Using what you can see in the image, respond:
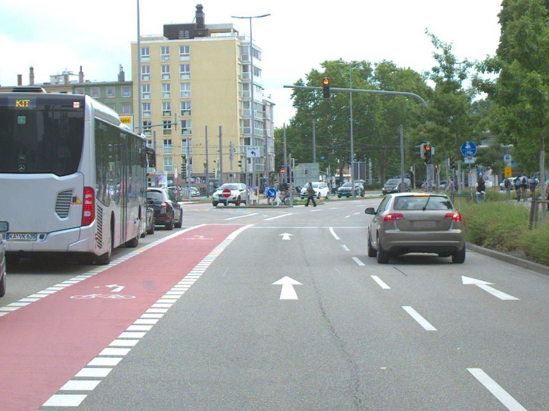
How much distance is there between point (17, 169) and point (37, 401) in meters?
14.2

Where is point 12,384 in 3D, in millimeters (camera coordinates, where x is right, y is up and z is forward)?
(-2000, -1364, 10039)

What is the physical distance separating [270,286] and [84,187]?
4.33m

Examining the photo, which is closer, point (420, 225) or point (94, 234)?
point (94, 234)

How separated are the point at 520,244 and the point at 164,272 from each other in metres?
9.06

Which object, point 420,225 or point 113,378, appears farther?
point 420,225

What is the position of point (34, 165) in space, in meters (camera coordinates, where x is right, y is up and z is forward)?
(-4.19, 0.70, 22.97)

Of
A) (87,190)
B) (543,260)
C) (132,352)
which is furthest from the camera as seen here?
(543,260)

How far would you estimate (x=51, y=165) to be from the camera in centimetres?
2295

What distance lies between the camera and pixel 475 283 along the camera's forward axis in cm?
2090

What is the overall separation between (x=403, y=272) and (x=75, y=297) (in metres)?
7.83

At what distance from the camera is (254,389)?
32.9 ft

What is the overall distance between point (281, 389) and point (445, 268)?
1533cm

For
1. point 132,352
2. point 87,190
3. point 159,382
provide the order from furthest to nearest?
point 87,190
point 132,352
point 159,382

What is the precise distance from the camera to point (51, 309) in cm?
1643

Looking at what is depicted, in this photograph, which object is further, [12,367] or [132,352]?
[132,352]

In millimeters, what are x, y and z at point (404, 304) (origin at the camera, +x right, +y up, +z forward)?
(1698, -1294, 17397)

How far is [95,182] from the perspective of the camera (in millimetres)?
22971

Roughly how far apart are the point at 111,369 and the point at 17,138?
41.3 ft

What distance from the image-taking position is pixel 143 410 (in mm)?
8972

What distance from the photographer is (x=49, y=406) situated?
909cm

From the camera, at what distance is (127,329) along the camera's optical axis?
14069 mm

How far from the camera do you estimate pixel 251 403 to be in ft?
30.7
